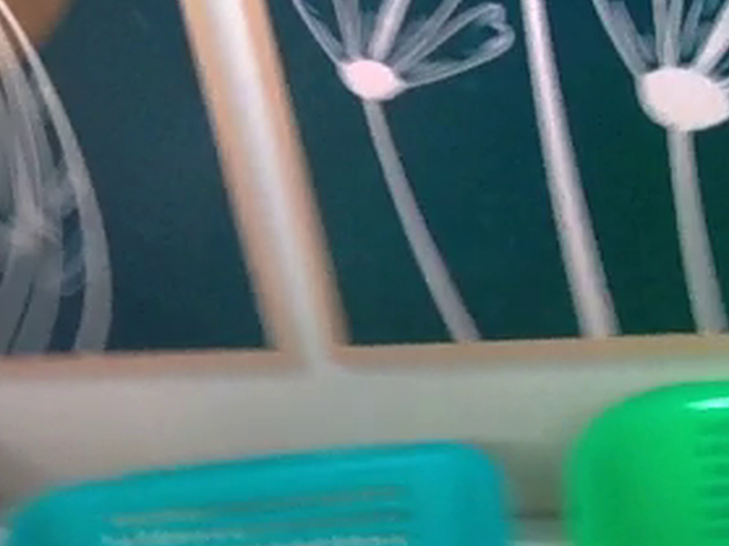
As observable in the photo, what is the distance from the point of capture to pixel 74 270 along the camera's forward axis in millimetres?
628

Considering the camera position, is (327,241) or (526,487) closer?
(327,241)

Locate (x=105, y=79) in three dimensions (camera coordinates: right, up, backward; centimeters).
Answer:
(-14.3, 10.7, -55.5)

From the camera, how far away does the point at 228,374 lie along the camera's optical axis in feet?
2.13

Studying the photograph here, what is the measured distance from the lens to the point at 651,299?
571 mm

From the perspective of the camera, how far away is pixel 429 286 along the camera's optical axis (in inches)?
23.18

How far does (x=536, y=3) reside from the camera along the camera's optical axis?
1.633ft

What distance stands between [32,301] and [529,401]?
0.31 m

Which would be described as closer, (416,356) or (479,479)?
(479,479)

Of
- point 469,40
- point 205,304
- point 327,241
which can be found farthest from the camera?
point 205,304

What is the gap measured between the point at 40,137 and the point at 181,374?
0.18m

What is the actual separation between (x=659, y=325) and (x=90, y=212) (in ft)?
1.07

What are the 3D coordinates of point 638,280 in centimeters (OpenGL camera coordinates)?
(14.1, -0.4, -56.6)

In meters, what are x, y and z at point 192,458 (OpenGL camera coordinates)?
(-0.117, -0.125, -0.694)

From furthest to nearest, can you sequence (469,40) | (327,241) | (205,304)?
(205,304), (327,241), (469,40)

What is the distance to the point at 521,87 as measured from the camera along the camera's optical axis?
52.1 centimetres

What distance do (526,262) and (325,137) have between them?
0.417ft

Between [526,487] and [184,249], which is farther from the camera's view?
[526,487]

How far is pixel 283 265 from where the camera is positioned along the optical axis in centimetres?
59.9

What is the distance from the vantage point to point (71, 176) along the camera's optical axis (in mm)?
592

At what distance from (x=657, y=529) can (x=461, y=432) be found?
0.13m

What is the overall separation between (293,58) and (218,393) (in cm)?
23.4

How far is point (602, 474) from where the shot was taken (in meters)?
0.53
